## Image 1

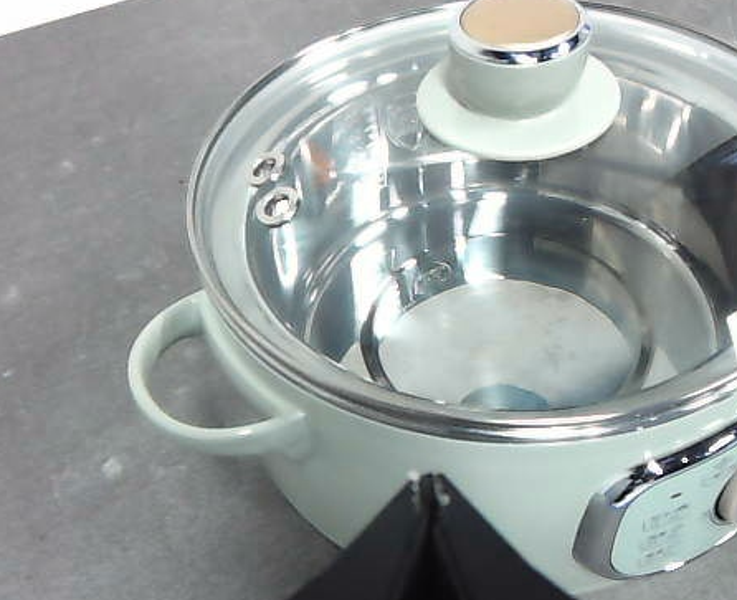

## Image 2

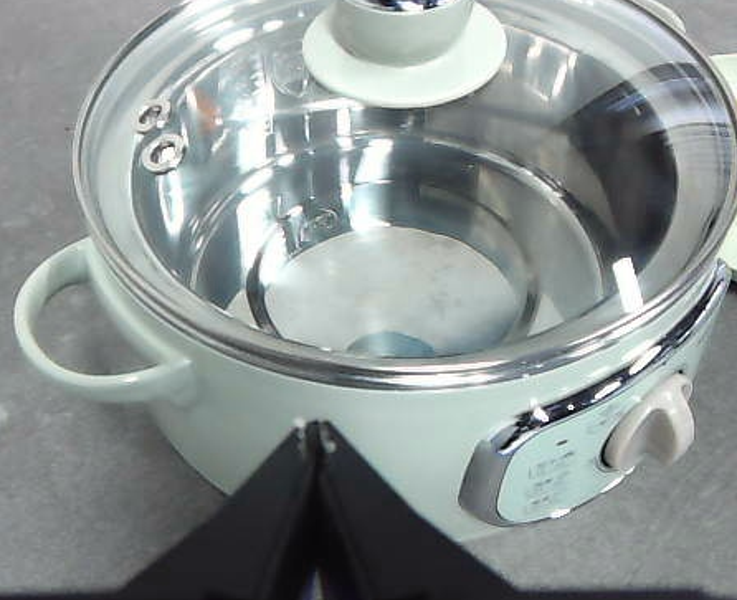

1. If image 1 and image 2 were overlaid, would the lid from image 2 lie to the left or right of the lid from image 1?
Left
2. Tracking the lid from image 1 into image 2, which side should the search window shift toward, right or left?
Left
